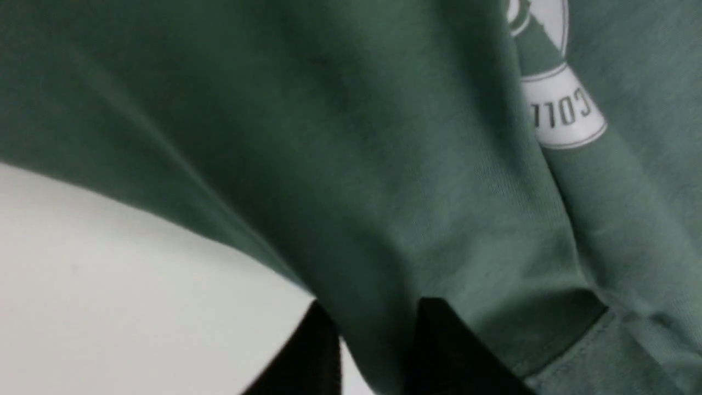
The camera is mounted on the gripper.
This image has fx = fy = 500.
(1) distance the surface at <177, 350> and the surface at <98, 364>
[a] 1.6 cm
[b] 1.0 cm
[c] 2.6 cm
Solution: c
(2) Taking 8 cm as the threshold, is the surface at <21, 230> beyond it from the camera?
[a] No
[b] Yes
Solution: b
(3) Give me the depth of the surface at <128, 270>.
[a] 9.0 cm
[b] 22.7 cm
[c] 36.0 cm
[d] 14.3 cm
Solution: d
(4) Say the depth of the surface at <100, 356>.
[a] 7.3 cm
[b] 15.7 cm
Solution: b
